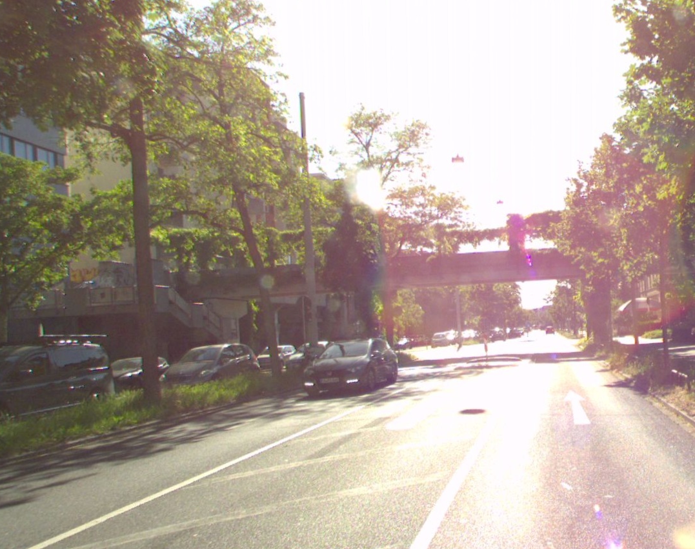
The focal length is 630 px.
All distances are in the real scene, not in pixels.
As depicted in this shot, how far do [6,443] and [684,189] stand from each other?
10.8 m

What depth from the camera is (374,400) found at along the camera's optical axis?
14559mm

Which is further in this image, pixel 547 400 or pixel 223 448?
pixel 547 400

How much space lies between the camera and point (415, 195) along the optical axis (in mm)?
34494

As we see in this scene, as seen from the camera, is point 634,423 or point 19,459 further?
point 19,459

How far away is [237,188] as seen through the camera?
73.5 ft

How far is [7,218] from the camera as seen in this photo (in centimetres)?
2565

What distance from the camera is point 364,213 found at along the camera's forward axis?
1406 inches

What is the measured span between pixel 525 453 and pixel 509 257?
105ft

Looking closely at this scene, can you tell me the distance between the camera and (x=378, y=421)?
1074cm

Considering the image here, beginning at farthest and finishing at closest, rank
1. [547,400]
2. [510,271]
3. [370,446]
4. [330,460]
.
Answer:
[510,271] → [547,400] → [370,446] → [330,460]

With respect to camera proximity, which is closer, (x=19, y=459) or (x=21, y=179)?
(x=19, y=459)

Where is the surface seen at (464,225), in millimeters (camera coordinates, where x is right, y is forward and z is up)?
(6727, 35242, 2756)

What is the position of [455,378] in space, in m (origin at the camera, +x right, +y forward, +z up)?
(3.37, 19.12, -3.14)

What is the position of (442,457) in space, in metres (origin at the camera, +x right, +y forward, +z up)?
(1.14, 7.30, -2.13)

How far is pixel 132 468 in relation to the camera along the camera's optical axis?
352 inches

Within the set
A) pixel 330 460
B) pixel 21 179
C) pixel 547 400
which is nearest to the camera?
pixel 330 460

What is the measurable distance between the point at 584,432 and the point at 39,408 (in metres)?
11.7

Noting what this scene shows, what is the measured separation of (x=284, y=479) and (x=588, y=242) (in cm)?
1619

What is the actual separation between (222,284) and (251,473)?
1417 inches

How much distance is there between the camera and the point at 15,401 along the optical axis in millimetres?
14825

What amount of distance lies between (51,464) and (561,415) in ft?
24.6

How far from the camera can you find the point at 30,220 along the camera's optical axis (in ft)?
89.1
